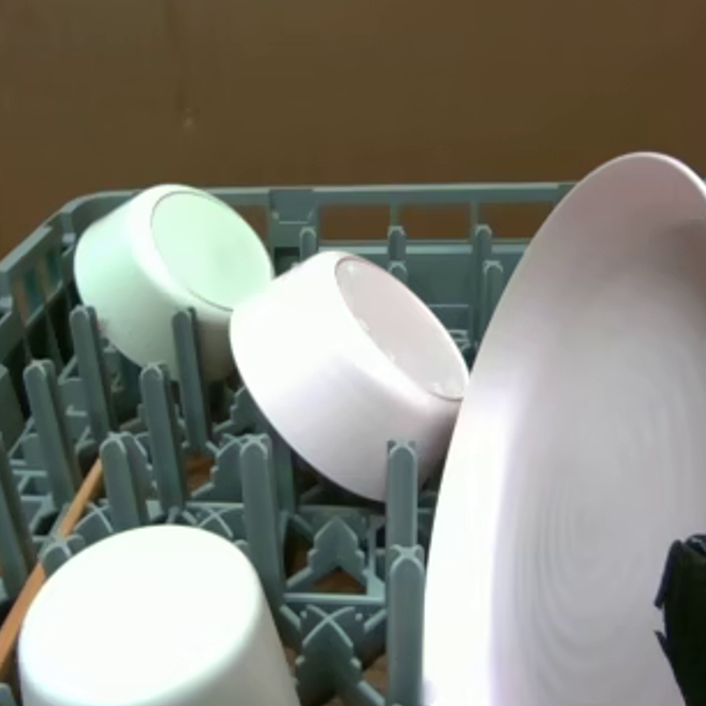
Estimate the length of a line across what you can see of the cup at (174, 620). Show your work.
Actual size ≈ 5.4 cm
Opposite edges: (26, 620), (271, 620)
Size in pixels = 271 − 26 = 245 px
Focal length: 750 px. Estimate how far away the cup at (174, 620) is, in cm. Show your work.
Distance = focal length × actual size / size in pixels = 750 × 5.4 / 245 = 16.5 cm
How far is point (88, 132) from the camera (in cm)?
59.3
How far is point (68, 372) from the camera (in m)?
0.460
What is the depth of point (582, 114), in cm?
55.6
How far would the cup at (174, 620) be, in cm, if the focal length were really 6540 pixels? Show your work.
Distance = focal length × actual size / size in pixels = 6540 × 5.4 / 245 = 144.1 cm
